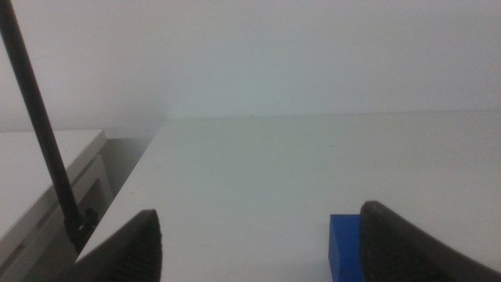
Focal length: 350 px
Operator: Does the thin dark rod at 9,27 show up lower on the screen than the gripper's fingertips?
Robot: No.
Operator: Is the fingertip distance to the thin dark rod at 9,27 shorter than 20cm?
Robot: No.
